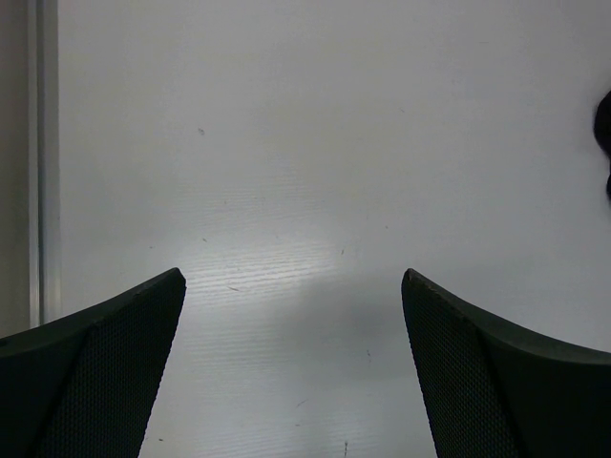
Now determine: the spot at 484,211 or the spot at 136,323, which is farther from the camera?
=> the spot at 484,211
Work out how far the spot at 149,258 is from the camera's viewpoint. Give it in centimetres.
=> roughly 38 cm
From where this photo was taken, how far away is the spot at 30,62? Give it in centimetres.
=> roughly 42 cm
What's the length of the vector from the spot at 416,96 to the spot at 120,225? Give it in centimetres.
=> roughly 34 cm
In this picture, how far from the camera is the spot at 41,365? Give it in centimetres.
=> roughly 7 cm
